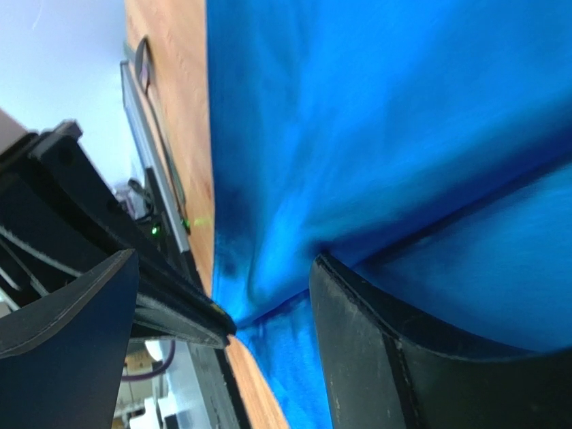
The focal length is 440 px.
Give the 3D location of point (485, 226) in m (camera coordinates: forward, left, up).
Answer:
(0.105, -0.044, -0.003)

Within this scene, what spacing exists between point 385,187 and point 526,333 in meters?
0.048

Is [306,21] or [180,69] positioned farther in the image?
[180,69]

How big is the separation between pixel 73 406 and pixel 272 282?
12.5 centimetres

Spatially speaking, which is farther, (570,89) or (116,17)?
(116,17)

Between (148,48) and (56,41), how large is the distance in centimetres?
21.8

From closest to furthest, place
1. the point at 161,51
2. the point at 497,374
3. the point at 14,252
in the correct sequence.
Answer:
the point at 497,374, the point at 14,252, the point at 161,51

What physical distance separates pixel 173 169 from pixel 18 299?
0.781 feet

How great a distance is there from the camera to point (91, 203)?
0.195 metres

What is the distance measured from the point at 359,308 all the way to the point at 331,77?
0.267ft

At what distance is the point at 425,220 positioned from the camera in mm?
121

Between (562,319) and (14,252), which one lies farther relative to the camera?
(14,252)

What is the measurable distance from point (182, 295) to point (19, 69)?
0.541 m

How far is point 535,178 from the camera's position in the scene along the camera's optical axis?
93 millimetres

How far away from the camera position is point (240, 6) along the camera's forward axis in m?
0.189

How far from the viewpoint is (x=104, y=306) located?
10.4 cm

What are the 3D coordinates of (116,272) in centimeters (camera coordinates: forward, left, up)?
(11.5, 4.6, -1.6)

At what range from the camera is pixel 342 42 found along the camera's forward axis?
137 mm

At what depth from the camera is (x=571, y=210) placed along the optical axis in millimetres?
88

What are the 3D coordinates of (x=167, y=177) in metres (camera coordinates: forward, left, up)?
(0.502, 0.140, 0.044)

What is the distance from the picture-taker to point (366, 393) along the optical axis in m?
0.091

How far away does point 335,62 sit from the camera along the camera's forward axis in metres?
0.143

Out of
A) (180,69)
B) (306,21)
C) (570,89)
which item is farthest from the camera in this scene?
(180,69)
